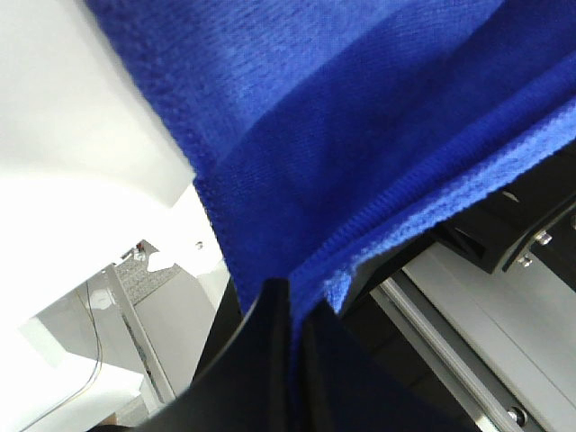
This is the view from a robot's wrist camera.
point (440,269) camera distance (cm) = 38
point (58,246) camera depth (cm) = 10
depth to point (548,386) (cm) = 32
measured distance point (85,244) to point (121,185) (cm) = 2
